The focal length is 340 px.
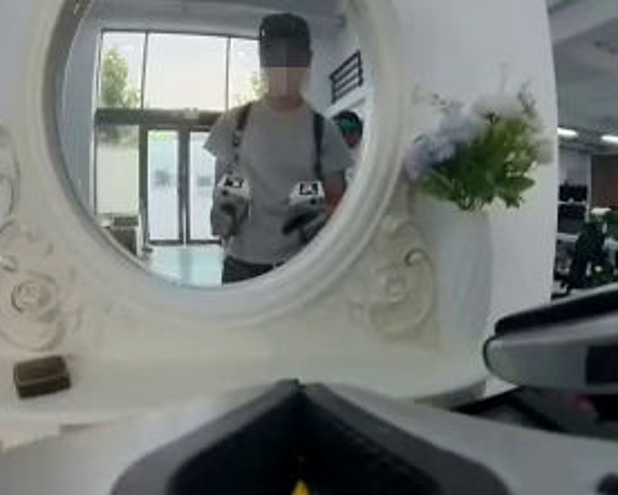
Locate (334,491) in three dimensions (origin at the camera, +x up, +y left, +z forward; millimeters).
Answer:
(-72, -8, 89)

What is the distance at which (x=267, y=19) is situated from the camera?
17.09 inches

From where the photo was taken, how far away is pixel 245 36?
43.4 cm

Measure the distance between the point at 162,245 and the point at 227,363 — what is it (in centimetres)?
18.6

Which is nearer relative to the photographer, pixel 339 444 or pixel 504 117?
pixel 339 444

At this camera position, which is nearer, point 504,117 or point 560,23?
point 504,117

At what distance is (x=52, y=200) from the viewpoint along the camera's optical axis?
35.9 cm

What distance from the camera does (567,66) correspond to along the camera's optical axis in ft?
8.596

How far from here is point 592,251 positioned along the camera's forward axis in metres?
3.606

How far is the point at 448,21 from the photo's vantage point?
0.468m

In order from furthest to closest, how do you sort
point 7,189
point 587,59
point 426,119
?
point 587,59 > point 426,119 > point 7,189

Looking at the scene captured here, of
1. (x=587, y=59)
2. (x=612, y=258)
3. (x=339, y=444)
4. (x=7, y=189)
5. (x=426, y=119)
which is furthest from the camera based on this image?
(x=612, y=258)

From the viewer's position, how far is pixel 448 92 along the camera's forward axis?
48.0 cm

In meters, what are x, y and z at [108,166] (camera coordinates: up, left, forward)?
(0.106, 0.273, 0.410)

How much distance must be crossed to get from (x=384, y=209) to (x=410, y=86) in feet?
0.628

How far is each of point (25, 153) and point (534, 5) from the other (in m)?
0.950

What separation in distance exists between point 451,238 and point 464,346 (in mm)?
157

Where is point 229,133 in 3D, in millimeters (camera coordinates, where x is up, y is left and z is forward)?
(161, 112, 451)

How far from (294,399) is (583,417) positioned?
0.417 metres

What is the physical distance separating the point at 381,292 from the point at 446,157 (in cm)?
21.3

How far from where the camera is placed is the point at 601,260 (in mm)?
3811

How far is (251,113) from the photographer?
0.454 m

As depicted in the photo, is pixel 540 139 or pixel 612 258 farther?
pixel 612 258
